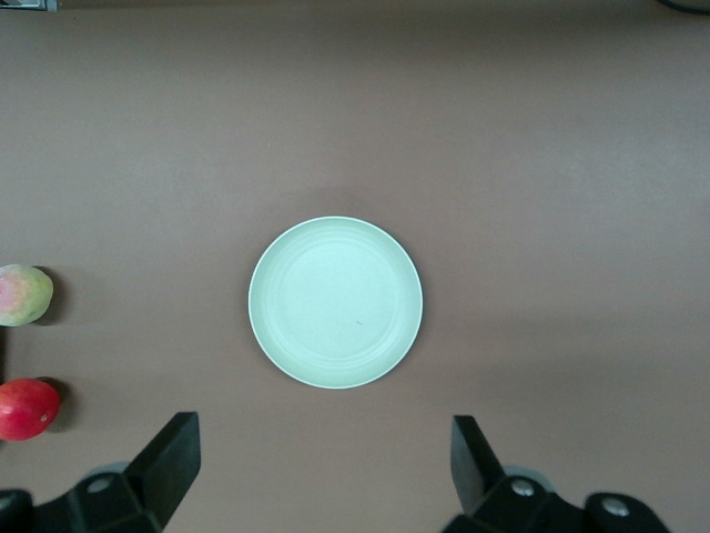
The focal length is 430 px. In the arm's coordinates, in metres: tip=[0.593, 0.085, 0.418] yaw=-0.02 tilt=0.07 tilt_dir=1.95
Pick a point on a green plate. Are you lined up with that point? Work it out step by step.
Green plate: pixel (336, 304)
Going straight down, the gripper lands at: (355, 297)
Offset right in the image ≈ -0.026 m
Offset up in the image ≈ -0.011 m
Image right, in the arm's axes = (cos(yaw), sin(yaw)) = (cos(-0.02), sin(-0.02)) = (1.000, -0.020)
Image up, in the arm's axes = (-sin(yaw), cos(yaw)) = (0.020, 1.000)
Move = offset right × image right + offset up × image up = -0.026 × (1.000, -0.020) + (-0.011) × (0.020, 1.000) = (-0.026, -0.010) m
Target = tip + move = (0.593, 0.085) + (-0.026, -0.010) = (0.567, 0.075) m
Distance to move = √((-0.026)² + (-0.010)²) = 0.028 m
Lined up (within 0.02 m)? 0.028 ≥ 0.02, so no
